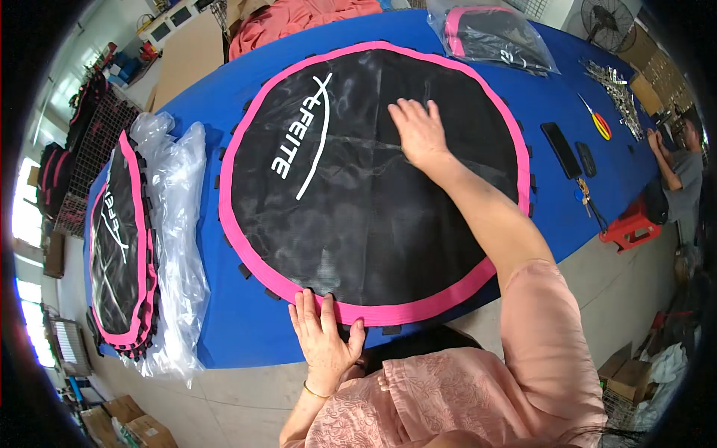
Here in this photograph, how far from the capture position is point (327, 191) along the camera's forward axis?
444mm

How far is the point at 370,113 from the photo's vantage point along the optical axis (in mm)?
476

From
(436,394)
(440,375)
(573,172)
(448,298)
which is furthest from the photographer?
(573,172)

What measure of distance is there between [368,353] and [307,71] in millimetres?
728

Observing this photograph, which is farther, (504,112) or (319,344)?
(504,112)

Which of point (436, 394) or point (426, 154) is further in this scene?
point (426, 154)

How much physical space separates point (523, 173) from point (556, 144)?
0.632 feet

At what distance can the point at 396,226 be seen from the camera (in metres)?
0.42

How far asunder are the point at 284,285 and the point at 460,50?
2.528 ft

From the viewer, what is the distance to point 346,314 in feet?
1.25

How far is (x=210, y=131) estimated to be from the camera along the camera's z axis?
0.52m

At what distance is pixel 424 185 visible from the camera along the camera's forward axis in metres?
0.42

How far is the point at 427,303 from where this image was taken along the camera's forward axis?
0.38 metres

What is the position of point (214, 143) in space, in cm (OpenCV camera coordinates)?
(-41.9, -21.8, 50.4)

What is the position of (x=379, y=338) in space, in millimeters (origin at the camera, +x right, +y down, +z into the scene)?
(23, 211, 378)

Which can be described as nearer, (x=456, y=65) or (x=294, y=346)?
(x=294, y=346)

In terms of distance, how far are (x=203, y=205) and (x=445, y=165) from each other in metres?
0.54

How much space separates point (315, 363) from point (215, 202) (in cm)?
42.0

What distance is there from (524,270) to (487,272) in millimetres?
141

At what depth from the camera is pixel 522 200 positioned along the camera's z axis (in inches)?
15.35

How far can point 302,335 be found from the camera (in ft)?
1.16

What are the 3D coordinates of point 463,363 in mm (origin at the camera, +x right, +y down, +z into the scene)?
(122, 178, 232)

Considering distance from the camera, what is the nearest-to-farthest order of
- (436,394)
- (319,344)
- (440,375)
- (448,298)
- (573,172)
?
(436,394) → (440,375) → (319,344) → (448,298) → (573,172)
